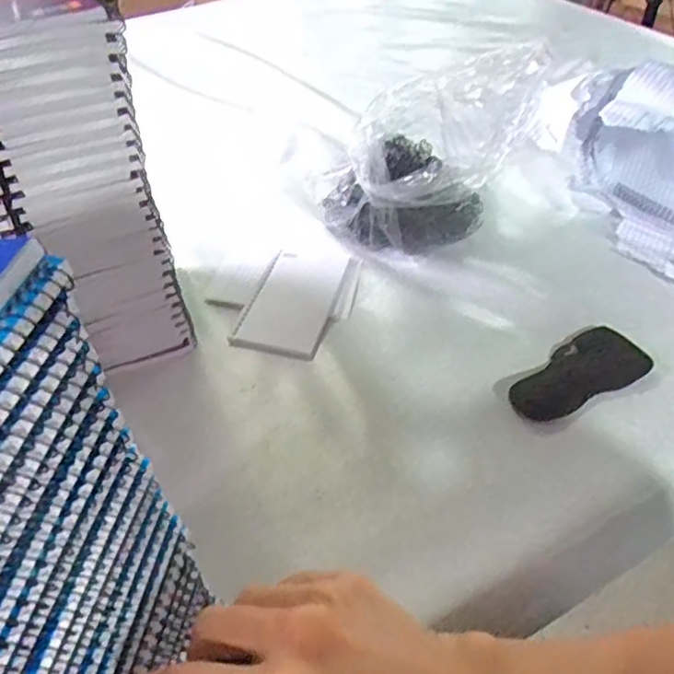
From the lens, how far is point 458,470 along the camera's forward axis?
0.449 m

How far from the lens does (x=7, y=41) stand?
1.168 feet

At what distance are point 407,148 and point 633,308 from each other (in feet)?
0.832

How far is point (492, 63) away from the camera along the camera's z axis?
536 mm

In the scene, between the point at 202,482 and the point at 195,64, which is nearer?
the point at 202,482

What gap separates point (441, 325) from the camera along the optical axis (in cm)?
55.2

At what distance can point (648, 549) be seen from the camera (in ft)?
1.470

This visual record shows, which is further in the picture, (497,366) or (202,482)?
(497,366)

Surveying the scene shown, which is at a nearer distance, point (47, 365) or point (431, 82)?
point (47, 365)

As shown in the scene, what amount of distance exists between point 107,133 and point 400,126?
27.6 cm

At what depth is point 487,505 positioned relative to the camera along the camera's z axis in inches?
16.81

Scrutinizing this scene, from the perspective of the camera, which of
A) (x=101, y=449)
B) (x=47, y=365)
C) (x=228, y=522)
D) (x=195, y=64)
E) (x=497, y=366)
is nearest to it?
(x=47, y=365)

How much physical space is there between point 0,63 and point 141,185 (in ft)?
0.368

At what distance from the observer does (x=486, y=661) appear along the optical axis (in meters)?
0.238

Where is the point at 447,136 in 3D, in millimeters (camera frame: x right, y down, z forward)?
(104, -189, 585)

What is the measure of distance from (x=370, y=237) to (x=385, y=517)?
0.298 m

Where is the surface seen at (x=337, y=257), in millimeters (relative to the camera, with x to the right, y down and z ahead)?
(0, -79, 615)

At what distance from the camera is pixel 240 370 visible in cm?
53.3

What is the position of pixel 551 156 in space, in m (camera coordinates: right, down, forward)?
(0.226, -0.190, 0.650)

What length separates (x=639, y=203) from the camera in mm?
663

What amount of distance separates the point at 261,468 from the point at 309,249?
0.809 ft

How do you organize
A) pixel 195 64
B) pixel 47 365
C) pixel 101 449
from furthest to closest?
pixel 195 64, pixel 101 449, pixel 47 365

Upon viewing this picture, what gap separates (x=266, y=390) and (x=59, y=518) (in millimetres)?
303
